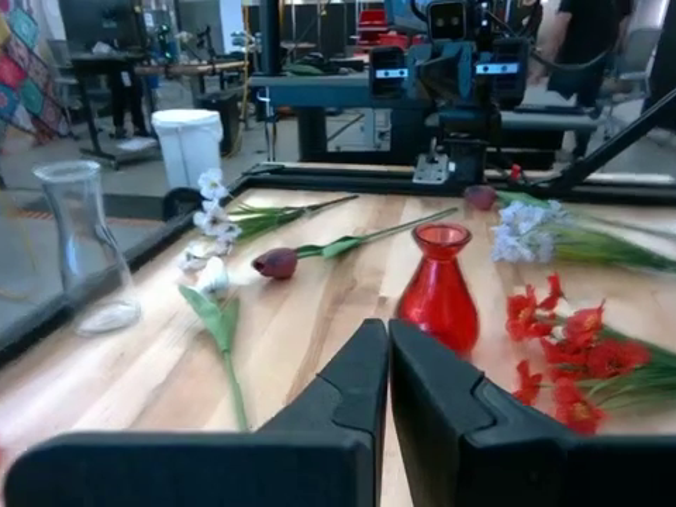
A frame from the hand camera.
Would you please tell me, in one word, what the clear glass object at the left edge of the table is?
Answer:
Vase
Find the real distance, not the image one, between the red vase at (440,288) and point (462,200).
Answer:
They're about 39.9 centimeters apart.
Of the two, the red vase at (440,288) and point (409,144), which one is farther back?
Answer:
Point (409,144), I'd say.
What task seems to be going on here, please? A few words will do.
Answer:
Arranging flowers in vases
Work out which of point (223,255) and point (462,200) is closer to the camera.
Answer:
The nearer one is point (223,255).
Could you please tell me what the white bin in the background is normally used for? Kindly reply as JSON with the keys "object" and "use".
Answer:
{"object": "white bin", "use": "holding trash or other discarded items"}
